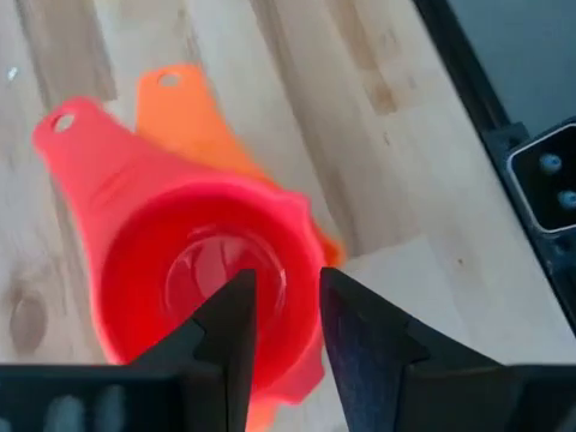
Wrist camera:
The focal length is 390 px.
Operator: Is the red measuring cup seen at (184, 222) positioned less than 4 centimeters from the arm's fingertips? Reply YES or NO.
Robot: NO
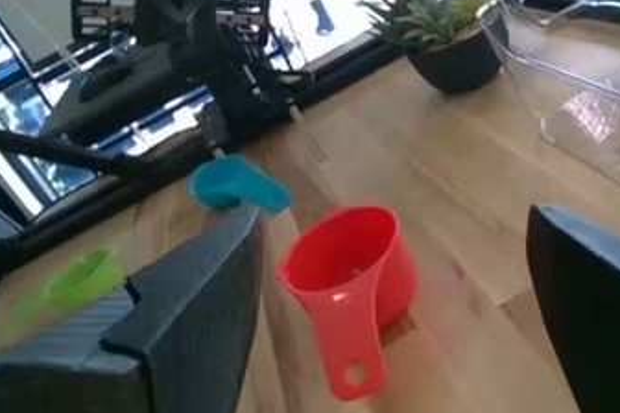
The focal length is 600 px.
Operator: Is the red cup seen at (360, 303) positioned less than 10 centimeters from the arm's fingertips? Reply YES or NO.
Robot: NO
